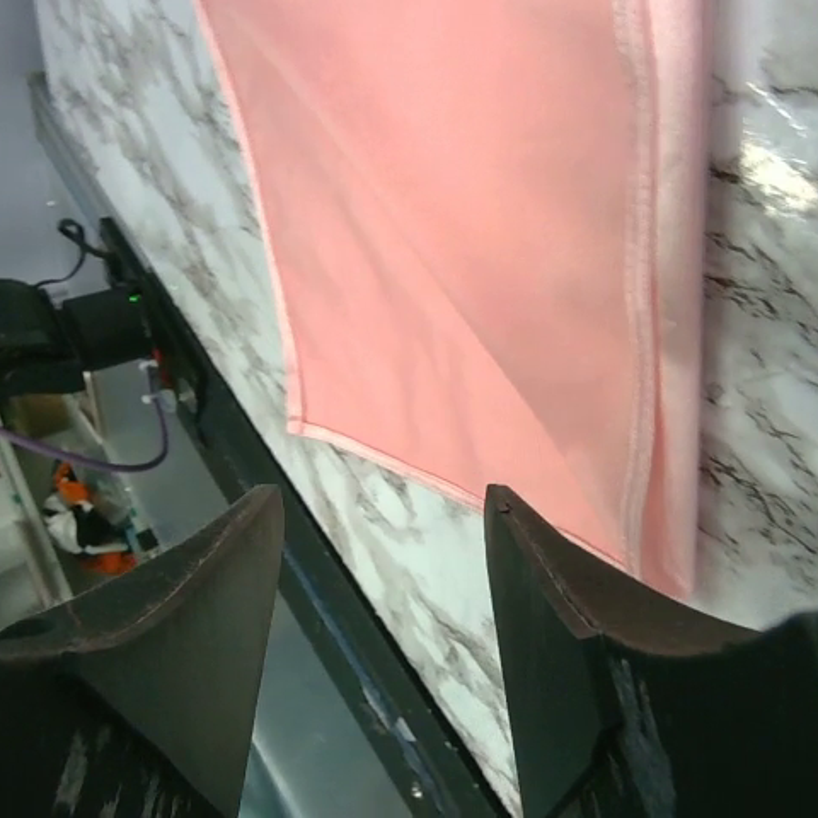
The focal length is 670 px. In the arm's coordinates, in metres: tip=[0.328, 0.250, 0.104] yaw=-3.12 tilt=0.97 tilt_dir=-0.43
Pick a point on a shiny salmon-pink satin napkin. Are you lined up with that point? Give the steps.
Shiny salmon-pink satin napkin: at (478, 169)
Going straight down, the gripper lands at: (627, 388)
Error right in the picture: about -0.064 m
Error up in the picture: about 0.053 m
Picture right, in the arm's axes = (cos(yaw), sin(yaw)) = (cos(-3.12), sin(-3.12)) = (-1.000, -0.022)
Picture up, in the arm's axes = (-sin(yaw), cos(yaw)) = (0.022, -1.000)
Move = error right * picture right + error up * picture up = -0.064 * (-1.000, -0.022) + 0.053 * (0.022, -1.000) = (0.065, -0.052) m
Goal = tip + move = (0.328, 0.250) + (0.065, -0.052) = (0.393, 0.198) m
Distance to move = sqrt(0.065^2 + (-0.052)^2) = 0.083 m
Lined up (within 0.02 m)? 0.083 >= 0.02, so no
